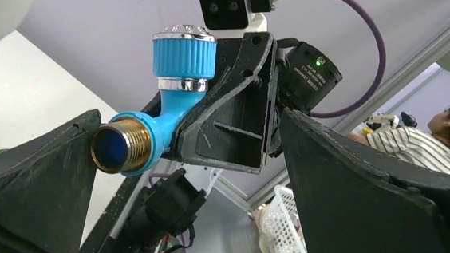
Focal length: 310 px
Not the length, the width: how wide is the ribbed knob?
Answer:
3.6 centimetres
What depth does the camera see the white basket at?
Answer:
72.2 centimetres
